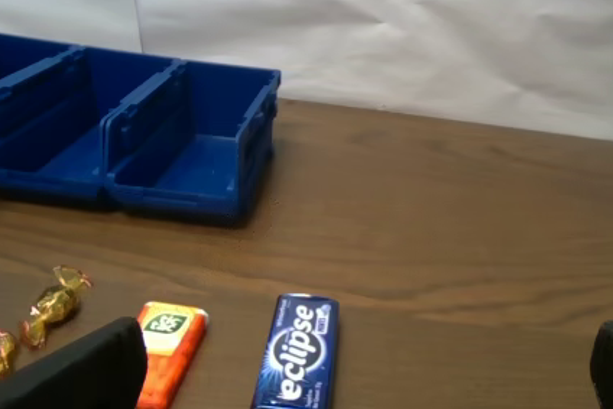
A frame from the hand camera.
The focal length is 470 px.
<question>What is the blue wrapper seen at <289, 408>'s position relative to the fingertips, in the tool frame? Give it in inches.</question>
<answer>The displacement from the fingertips to the blue wrapper seen at <289, 408> in the end-effector frame is 1.6 in to the left, 5.3 in down and 2.9 in forward.</answer>
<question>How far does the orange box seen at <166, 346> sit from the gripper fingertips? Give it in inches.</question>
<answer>Distance from the fingertips to the orange box seen at <166, 346>: 1.6 in.</answer>
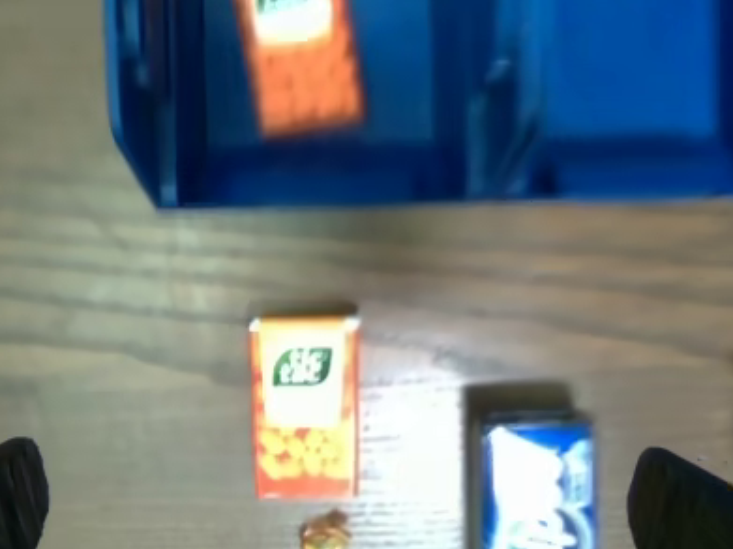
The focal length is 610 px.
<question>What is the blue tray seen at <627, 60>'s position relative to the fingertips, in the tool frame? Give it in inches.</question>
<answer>The displacement from the fingertips to the blue tray seen at <627, 60> in the end-effector frame is 3.8 in to the right, 1.7 in up and 6.2 in forward.</answer>
